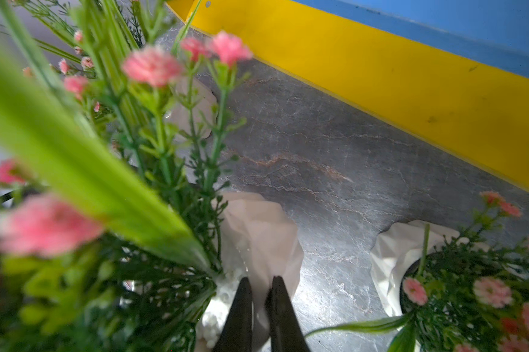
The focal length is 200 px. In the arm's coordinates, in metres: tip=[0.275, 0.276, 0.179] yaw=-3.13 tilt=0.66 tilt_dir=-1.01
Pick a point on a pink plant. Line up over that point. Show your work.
Pink plant: pixel (492, 291)
Spot straight below the gripper: (259, 290)
Offset right in the image: about 0.091 m
Offset up in the image: about 0.007 m
Image right, in the arm's axes = (cos(yaw), sin(yaw)) = (cos(-3.13), sin(-3.13)) = (-1.000, -0.012)
Image up, in the arm's axes = (-sin(yaw), cos(yaw)) = (0.012, -1.000)
Move = offset right * image right + offset up * image up = 0.091 * (-1.000, -0.012) + 0.007 * (0.012, -1.000) = (-0.091, -0.008) m
Goal = tip + move = (0.275, 0.276) + (-0.091, -0.008) = (0.184, 0.268) m
Distance to move = sqrt((-0.091)^2 + (-0.008)^2) = 0.091 m
Lined up to begin with (within 0.02 m)? 0.091 >= 0.02, so no
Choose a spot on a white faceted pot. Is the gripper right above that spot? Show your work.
White faceted pot: pixel (249, 256)
Spot straight below the gripper: (259, 290)
Offset right in the image: about -0.006 m
Offset up in the image: about 0.013 m
Image right, in the arm's axes = (cos(yaw), sin(yaw)) = (cos(-3.13), sin(-3.13)) = (-1.000, -0.012)
Image up, in the arm's axes = (-sin(yaw), cos(yaw)) = (0.012, -1.000)
Move = offset right * image right + offset up * image up = -0.006 * (-1.000, -0.012) + 0.013 * (0.012, -1.000) = (0.006, -0.013) m
Goal = tip + move = (0.275, 0.276) + (0.006, -0.013) = (0.281, 0.263) m
Distance to move = sqrt(0.006^2 + (-0.013)^2) = 0.014 m
Lined up (within 0.02 m)? 0.014 < 0.02, so yes
